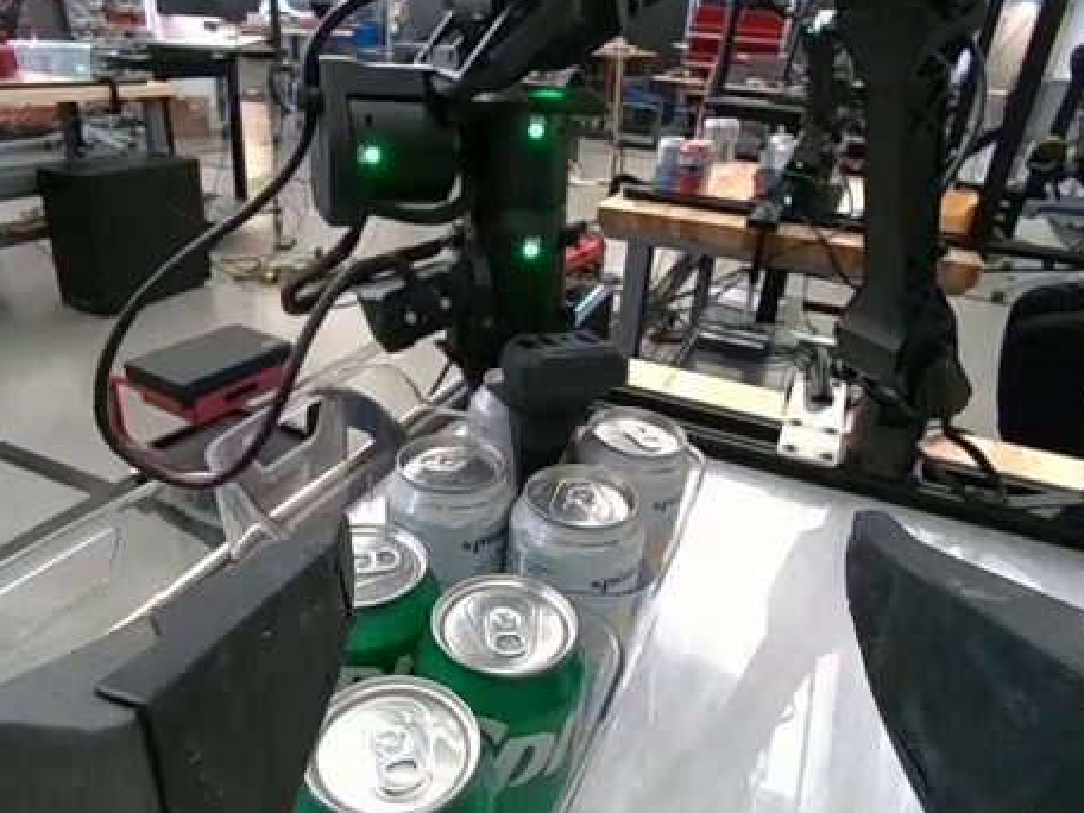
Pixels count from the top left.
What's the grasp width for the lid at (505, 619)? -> 2.1 in
